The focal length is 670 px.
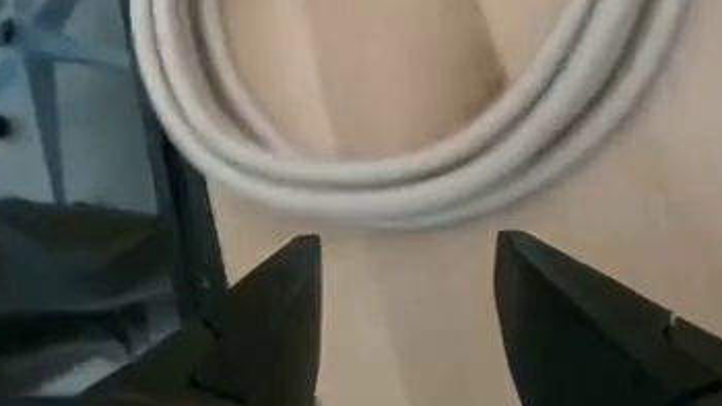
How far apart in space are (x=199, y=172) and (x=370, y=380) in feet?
0.246

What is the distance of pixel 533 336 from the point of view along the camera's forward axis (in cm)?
9.0

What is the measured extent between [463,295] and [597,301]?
76 millimetres

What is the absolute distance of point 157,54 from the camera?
0.595 ft

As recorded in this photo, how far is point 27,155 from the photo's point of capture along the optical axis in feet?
4.413

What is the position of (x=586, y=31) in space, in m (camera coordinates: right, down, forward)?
(0.048, -0.037, 0.141)

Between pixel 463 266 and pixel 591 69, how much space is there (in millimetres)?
52

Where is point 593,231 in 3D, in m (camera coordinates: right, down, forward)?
(0.048, 0.006, 0.141)

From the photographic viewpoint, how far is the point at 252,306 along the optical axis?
77 millimetres

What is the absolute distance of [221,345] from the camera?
2.65 inches

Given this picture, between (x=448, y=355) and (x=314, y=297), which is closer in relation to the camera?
(x=314, y=297)

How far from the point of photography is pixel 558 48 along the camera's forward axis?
5.55 inches

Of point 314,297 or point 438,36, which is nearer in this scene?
point 314,297

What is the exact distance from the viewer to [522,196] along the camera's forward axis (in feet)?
0.488

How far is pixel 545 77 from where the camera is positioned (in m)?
0.143

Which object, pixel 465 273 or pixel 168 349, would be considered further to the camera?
pixel 465 273

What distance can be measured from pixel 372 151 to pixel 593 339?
0.098 metres

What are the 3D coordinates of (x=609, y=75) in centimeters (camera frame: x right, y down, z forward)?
(5.2, -2.7, 14.0)

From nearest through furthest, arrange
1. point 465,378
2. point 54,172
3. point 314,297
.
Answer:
1. point 314,297
2. point 465,378
3. point 54,172

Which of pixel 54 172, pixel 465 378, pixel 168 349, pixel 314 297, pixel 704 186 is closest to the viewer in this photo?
pixel 168 349

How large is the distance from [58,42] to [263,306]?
1211mm

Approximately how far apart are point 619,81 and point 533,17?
0.024m

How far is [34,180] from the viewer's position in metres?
1.335
